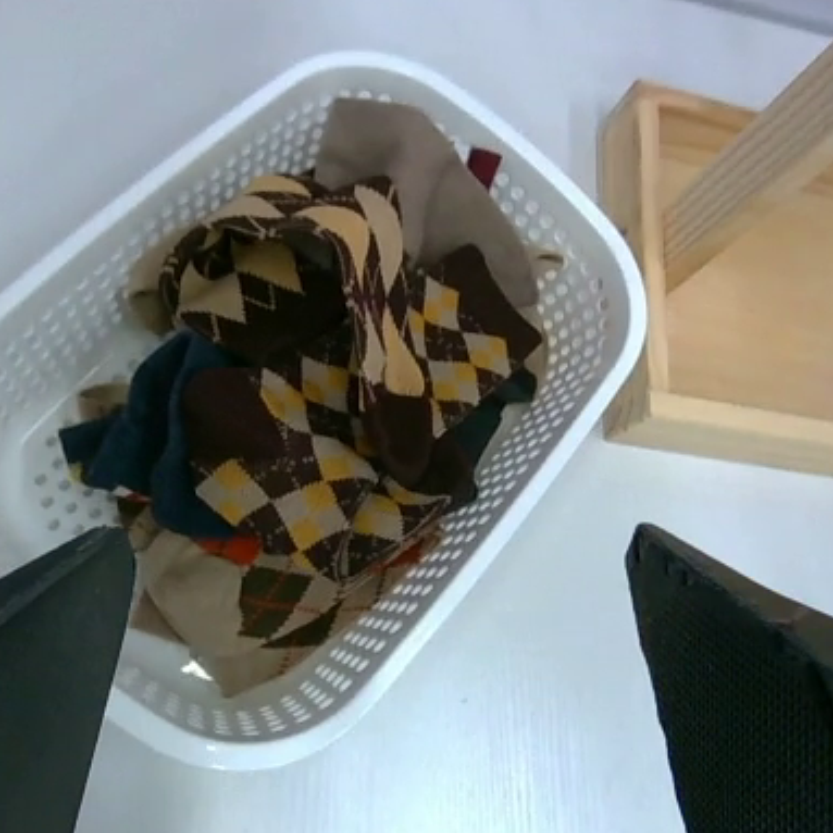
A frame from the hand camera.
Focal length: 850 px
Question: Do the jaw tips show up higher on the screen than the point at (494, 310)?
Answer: no

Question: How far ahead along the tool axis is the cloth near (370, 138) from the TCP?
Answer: 320 mm

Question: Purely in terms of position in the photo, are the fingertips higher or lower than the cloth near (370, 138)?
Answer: lower

